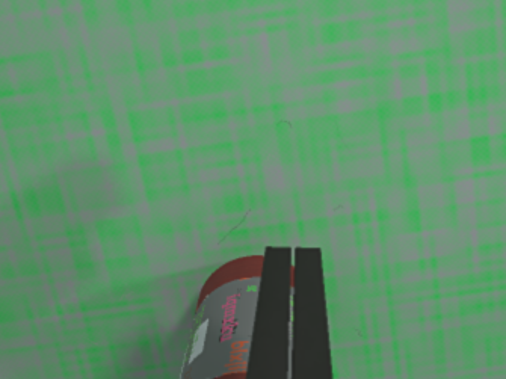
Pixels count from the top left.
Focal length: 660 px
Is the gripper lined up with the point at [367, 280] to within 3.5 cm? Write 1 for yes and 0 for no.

0

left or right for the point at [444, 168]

right

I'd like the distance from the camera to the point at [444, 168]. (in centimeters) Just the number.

22.3

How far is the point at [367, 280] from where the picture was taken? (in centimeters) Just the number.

23.5

